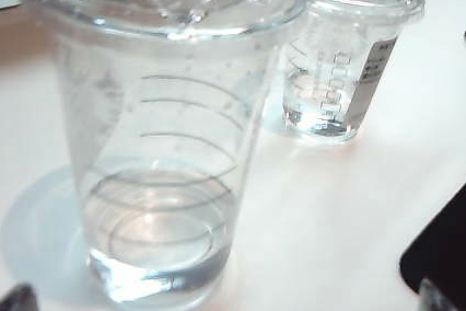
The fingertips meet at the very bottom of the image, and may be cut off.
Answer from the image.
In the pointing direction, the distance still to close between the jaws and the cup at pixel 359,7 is 230mm.
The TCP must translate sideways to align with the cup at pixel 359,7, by 60mm right.
